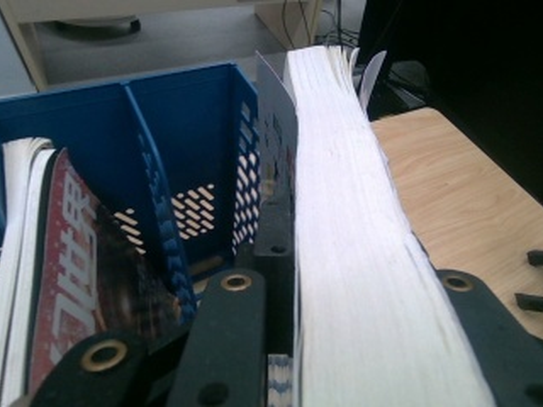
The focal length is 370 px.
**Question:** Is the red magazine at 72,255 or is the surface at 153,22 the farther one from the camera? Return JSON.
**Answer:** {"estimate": "surface at 153,22"}

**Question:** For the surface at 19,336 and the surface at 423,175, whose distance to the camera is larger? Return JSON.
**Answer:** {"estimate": "surface at 423,175"}

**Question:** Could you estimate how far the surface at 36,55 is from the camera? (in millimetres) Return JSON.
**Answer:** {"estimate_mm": 1482}

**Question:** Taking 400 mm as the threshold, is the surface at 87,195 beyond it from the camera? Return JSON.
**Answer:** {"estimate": false}

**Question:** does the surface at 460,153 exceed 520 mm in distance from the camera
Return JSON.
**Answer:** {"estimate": true}

